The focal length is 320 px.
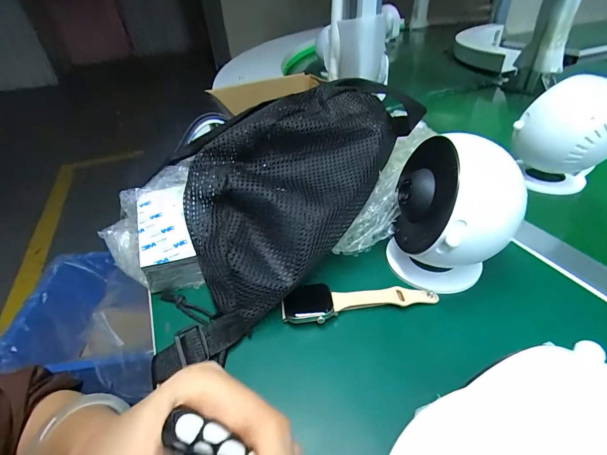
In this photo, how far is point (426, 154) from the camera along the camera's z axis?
271 millimetres

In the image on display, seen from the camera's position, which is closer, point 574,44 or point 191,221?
point 191,221

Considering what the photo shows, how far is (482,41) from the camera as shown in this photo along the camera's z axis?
1.115m

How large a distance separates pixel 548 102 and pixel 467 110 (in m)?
0.551

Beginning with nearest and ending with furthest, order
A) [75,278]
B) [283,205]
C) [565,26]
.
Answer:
[283,205] → [565,26] → [75,278]

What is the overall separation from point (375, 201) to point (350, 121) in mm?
79

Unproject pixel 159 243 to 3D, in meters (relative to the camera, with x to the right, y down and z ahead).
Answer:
(-0.133, 0.015, 0.298)

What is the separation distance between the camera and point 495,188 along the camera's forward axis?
0.223 meters

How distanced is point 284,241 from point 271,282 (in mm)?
32

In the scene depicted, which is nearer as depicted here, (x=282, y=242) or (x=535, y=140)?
(x=282, y=242)

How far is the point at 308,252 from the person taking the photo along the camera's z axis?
252mm

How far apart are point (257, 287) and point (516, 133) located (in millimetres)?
368

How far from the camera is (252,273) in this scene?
0.780ft

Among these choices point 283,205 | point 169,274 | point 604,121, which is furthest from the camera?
point 604,121

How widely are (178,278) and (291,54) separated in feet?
3.961

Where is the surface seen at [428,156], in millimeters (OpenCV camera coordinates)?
(104, -59, 268)

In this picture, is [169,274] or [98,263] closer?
[169,274]

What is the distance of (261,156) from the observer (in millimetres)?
276

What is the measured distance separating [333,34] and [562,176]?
395 mm

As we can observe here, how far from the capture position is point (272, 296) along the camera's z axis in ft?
0.811

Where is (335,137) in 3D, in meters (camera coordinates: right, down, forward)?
(0.028, -0.080, 0.287)

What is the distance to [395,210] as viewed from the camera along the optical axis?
0.949 feet

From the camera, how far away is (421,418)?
95 mm
